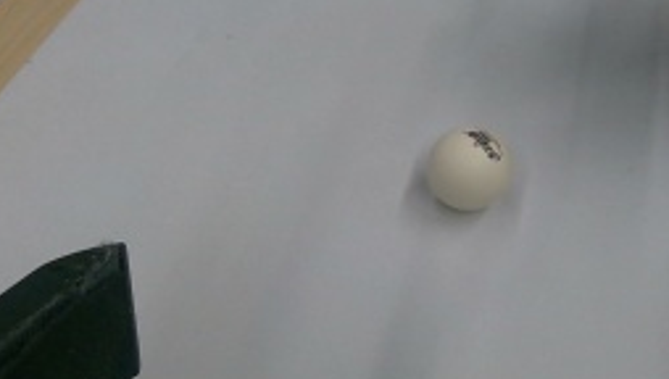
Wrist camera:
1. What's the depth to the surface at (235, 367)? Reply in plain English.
25.5 cm or so.
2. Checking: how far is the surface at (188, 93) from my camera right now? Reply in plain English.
That's 36.5 cm.
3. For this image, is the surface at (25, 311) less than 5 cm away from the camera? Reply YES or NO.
NO
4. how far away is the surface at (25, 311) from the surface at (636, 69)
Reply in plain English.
Approximately 35.0 cm.
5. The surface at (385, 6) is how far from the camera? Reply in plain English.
About 39.2 cm from the camera.
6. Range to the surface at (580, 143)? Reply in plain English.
Maybe 30.6 cm.
